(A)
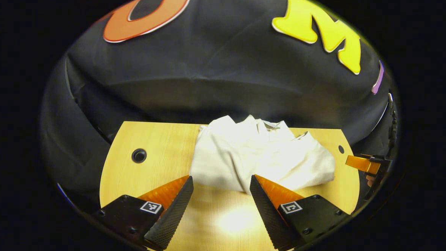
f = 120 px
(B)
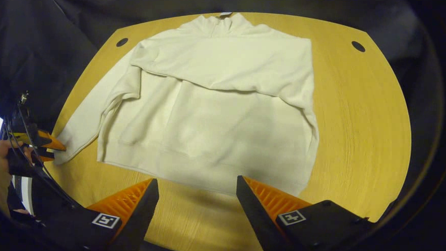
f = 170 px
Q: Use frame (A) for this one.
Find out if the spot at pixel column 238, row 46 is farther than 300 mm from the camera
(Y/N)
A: N
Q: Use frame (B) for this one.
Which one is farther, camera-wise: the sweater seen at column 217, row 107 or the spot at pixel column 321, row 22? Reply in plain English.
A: Comparing how far the sweater seen at column 217, row 107 and the spot at pixel column 321, row 22 are from the camera, the farther is the spot at pixel column 321, row 22.
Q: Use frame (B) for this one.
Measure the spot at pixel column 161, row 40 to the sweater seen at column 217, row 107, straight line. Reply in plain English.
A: Measured in 3D, the distance from the spot at pixel column 161, row 40 to the sweater seen at column 217, row 107 is 334 mm.
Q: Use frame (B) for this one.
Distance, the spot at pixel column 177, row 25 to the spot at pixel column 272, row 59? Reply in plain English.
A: In the real scene, the spot at pixel column 177, row 25 and the spot at pixel column 272, row 59 are separated by 379 mm, point to point.
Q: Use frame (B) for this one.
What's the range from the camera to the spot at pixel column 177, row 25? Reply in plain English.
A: The z-distance from the camera to the spot at pixel column 177, row 25 is 457 mm.
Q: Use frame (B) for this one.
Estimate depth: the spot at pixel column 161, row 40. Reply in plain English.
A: In camera coordinates, the spot at pixel column 161, row 40 has a depth of 415 mm.
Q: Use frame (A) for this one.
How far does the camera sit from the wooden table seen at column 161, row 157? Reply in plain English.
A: The distance between the lens and the wooden table seen at column 161, row 157 is 273 mm.
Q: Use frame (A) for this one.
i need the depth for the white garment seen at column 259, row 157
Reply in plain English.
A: Looking through the camera, the white garment seen at column 259, row 157 is about 254 mm away.
